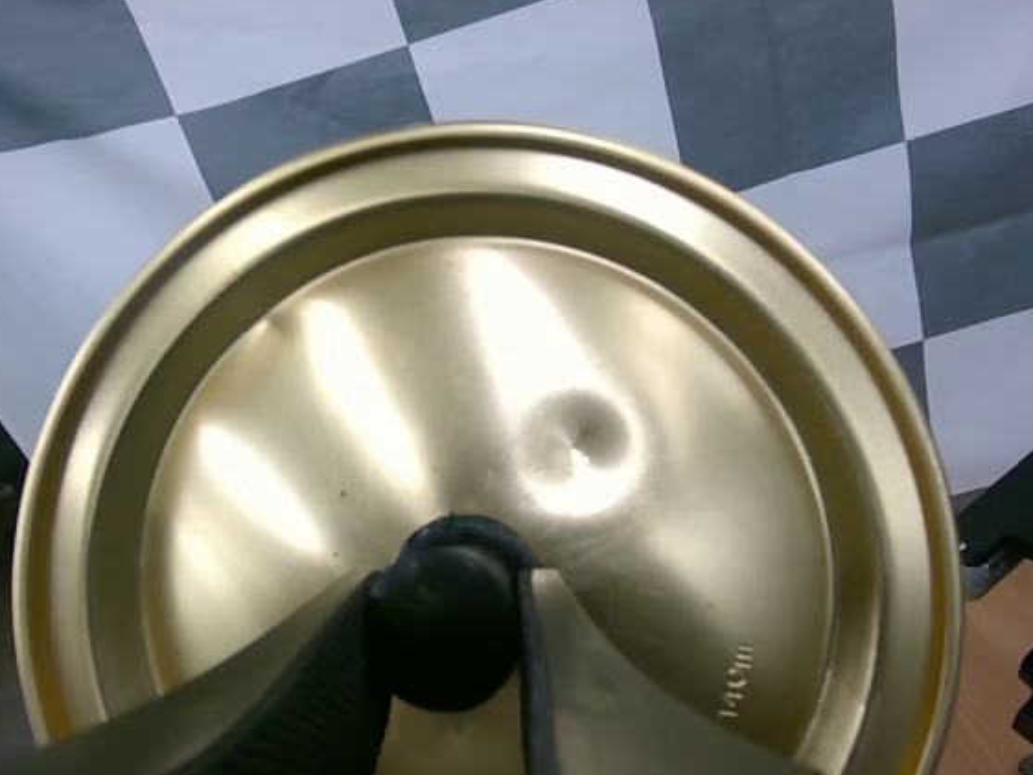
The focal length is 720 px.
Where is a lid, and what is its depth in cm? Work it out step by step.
Pixel: (536, 328)
Endpoints: (56, 403), (949, 520)
Size in pixels = sqrt((949 - 56)^2 + (520 - 403)^2) = 901 px
True size: about 18.1 cm
Depth = focal length * true size / size in pixels = 720 * 18.1 / 901 = 14.5 cm
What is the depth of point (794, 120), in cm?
49.1
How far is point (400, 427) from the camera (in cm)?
15.2
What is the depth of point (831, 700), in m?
0.14
